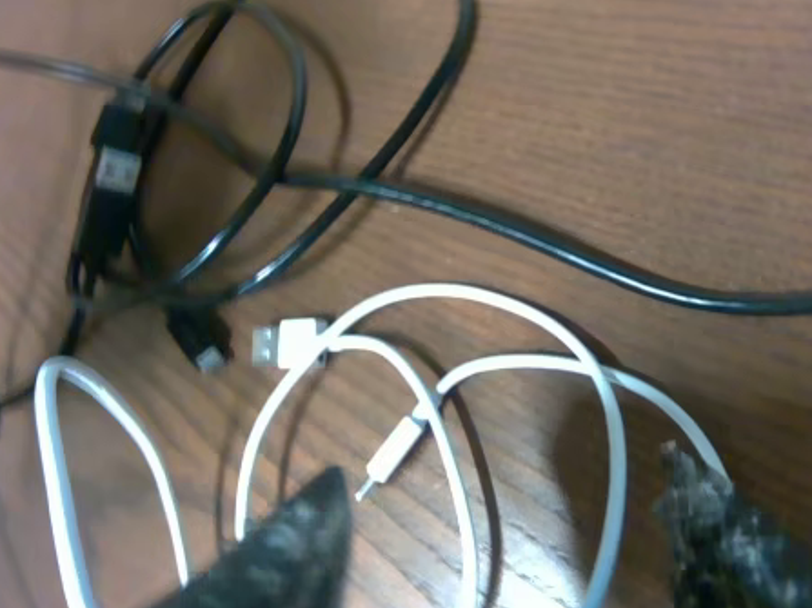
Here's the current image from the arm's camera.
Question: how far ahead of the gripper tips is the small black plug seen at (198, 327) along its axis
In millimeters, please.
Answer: About 100 millimeters

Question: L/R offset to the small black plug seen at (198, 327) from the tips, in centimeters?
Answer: Left by 9.7 centimeters

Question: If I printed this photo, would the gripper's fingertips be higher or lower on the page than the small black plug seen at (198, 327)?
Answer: Lower

